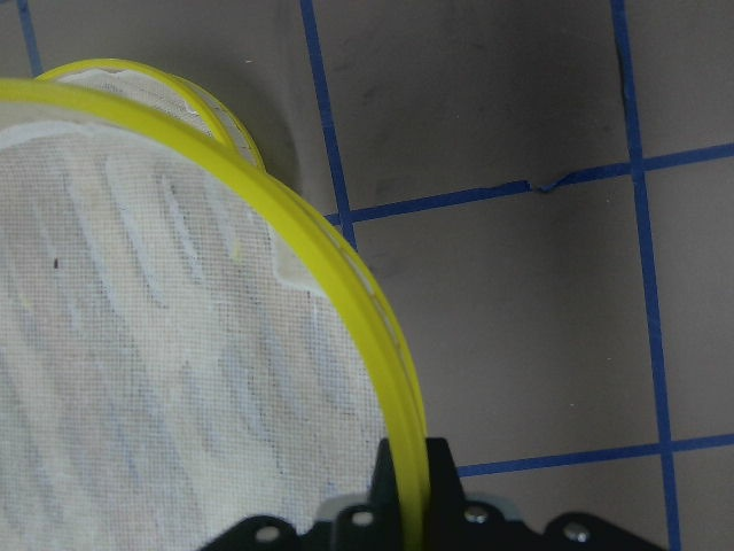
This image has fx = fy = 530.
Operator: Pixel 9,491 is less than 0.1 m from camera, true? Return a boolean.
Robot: false
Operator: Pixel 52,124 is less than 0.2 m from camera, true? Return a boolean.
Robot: true
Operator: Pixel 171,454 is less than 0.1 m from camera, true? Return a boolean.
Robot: false
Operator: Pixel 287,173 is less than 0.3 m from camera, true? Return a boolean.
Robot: false
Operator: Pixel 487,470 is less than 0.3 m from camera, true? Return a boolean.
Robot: false
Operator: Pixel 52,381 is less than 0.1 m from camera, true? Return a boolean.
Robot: false
